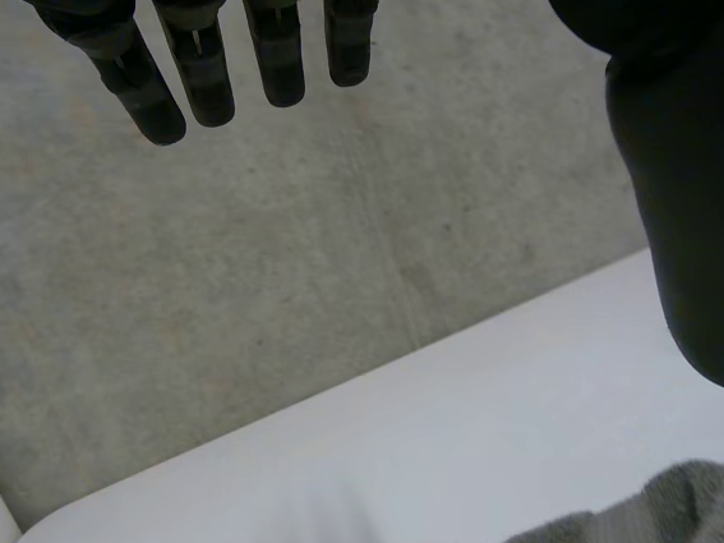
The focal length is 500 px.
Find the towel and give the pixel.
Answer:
[672,529]

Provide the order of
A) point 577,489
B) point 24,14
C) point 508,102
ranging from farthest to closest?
point 508,102 > point 24,14 > point 577,489

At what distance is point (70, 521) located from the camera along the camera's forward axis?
0.588 meters

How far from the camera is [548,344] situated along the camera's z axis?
1.998 feet

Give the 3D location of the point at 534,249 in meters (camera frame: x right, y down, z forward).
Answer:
(0.266, -0.033, 0.770)

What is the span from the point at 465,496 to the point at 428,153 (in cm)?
46.8

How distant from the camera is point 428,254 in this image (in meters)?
0.729

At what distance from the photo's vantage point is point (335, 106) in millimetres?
676

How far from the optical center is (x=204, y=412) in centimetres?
67.4

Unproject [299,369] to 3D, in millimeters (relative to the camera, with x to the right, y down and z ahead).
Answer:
(-87, 138, 699)

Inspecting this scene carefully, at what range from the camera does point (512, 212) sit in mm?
755

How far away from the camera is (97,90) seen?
60.5 centimetres

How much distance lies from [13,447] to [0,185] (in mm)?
323

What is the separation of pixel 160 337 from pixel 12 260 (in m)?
0.194

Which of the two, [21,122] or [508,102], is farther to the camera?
[508,102]

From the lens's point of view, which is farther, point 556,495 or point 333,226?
point 333,226

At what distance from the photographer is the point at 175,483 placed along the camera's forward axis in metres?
0.592

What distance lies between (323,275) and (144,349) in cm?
25.2
